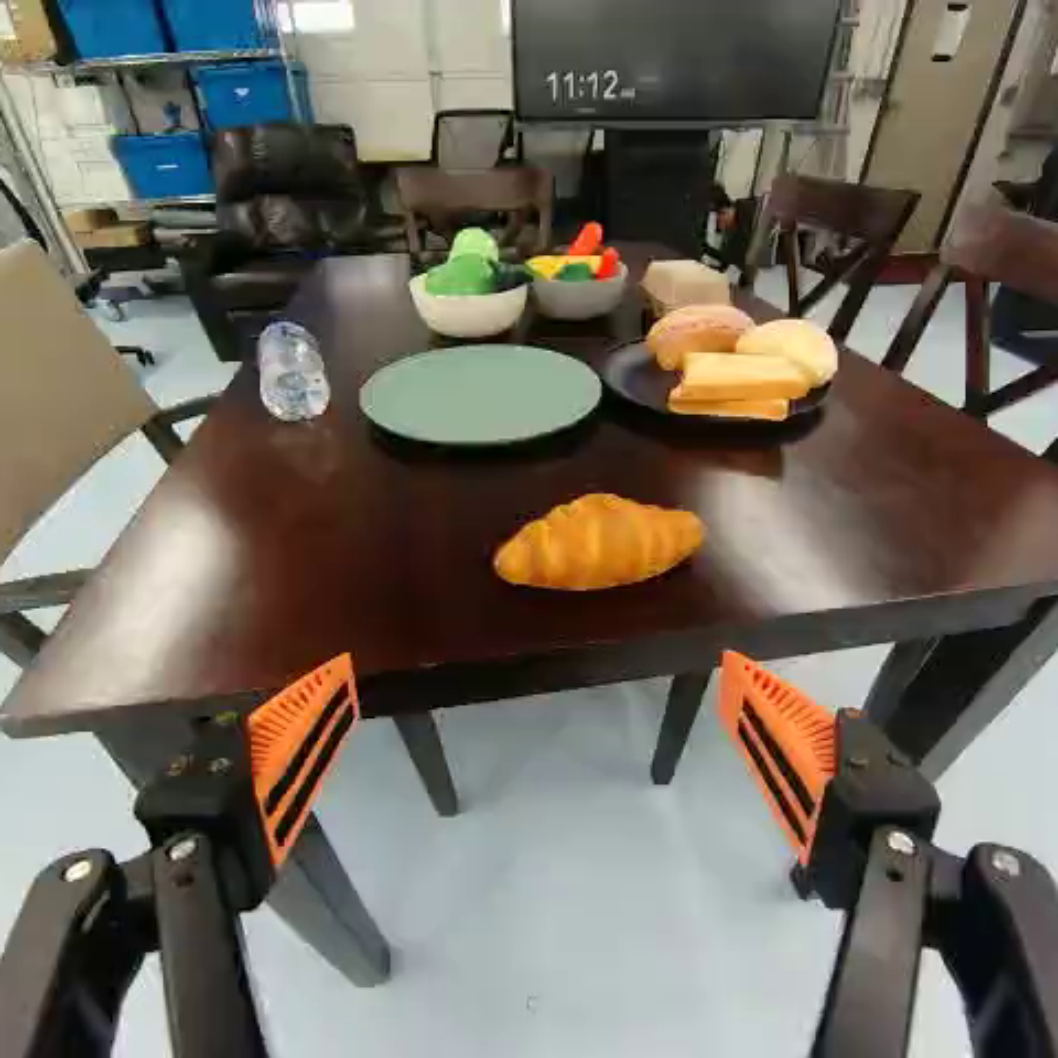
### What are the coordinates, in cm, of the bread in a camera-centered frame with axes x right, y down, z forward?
(19.0, -25.7, 61.4)

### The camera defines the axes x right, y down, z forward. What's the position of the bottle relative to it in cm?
(-26.0, -20.7, 54.7)

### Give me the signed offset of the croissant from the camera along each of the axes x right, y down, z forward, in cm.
(4.0, -0.6, 32.9)

